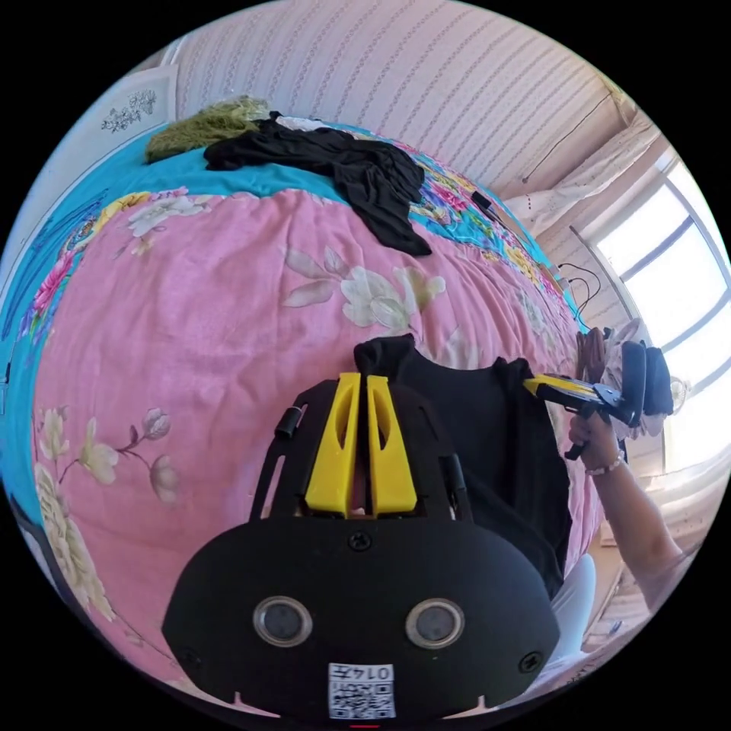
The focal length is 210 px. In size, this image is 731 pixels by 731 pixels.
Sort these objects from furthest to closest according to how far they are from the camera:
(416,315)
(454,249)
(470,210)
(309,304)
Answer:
(470,210)
(454,249)
(416,315)
(309,304)

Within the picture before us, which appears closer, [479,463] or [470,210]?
[479,463]

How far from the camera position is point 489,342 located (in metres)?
0.301

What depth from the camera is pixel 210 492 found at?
0.118 m

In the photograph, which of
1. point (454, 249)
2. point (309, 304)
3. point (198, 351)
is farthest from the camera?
point (454, 249)

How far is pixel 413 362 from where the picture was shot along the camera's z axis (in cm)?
22.7

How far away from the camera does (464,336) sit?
0.921 ft

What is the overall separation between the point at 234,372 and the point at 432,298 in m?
0.250

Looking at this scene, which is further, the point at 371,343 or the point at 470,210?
the point at 470,210

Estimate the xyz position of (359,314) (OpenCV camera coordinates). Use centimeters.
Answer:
(-1.0, -6.3, 22.1)

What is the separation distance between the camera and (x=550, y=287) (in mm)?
713

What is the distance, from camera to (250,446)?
0.142m

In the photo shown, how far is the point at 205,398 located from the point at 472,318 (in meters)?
0.343

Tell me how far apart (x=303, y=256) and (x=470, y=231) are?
0.554 metres

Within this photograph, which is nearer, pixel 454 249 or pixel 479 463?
pixel 479 463

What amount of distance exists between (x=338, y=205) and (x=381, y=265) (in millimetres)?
161

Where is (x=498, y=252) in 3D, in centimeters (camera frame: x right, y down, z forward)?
(39.0, -36.6, 51.5)

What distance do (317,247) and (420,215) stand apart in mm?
306

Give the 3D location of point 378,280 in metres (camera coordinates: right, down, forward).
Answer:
(0.012, -0.115, 0.249)

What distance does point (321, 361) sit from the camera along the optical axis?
0.616 feet

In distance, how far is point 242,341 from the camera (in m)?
0.165

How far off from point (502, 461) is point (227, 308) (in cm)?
36.2

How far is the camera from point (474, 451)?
225 mm
